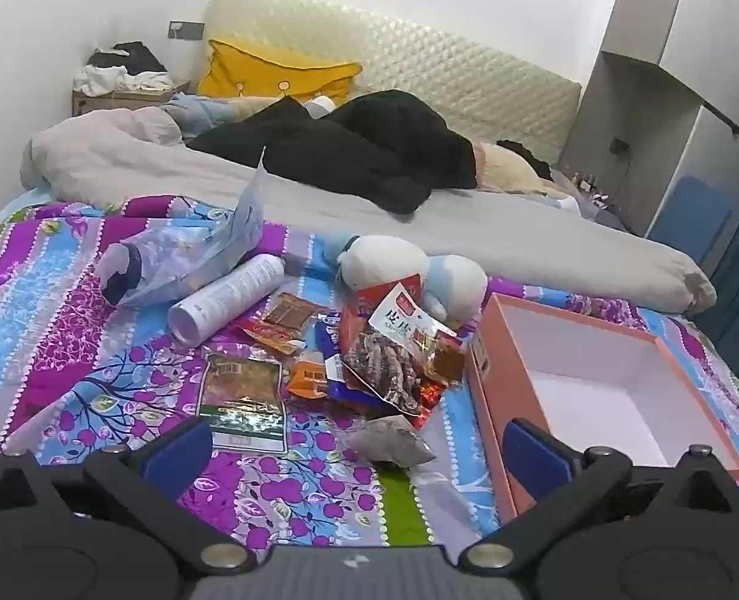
[request] Tell me how far it is between the surface at (57, 502) and the surface at (606, 135).
A) 2598 millimetres B) 1311 millimetres C) 5148 millimetres
[reply] A
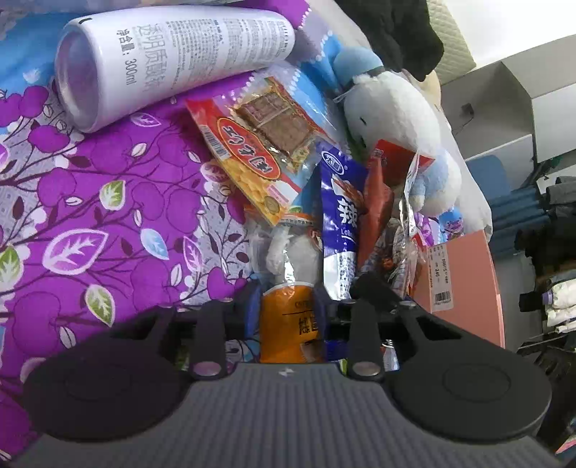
[request] Tell me how far it is between the surface at (86, 114) and the surface at (484, 65).
A) 4728 millimetres B) 3282 millimetres C) 2278 millimetres D) 1582 millimetres
[reply] C
